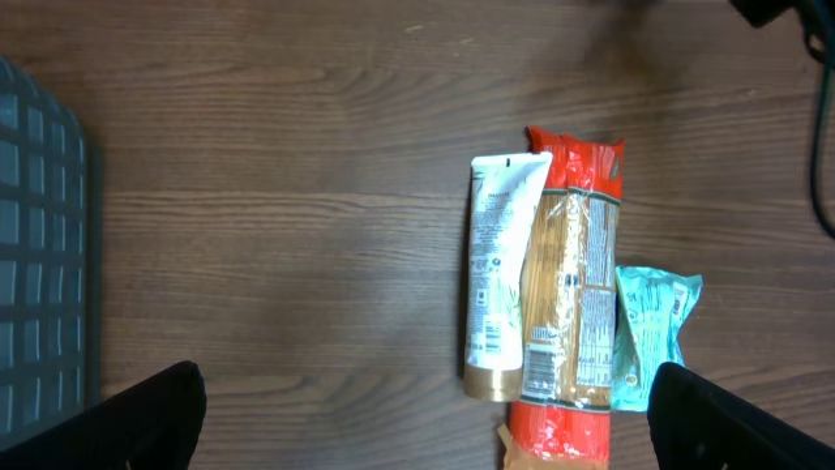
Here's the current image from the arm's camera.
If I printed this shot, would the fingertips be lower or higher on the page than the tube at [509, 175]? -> The fingertips are lower in the shot.
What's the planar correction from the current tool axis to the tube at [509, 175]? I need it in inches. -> The gripper should go 3.1 in right and 1.7 in down.
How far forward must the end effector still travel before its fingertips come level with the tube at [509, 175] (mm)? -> Roughly 288 mm ahead of the tips.
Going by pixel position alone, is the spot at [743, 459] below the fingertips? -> Yes.
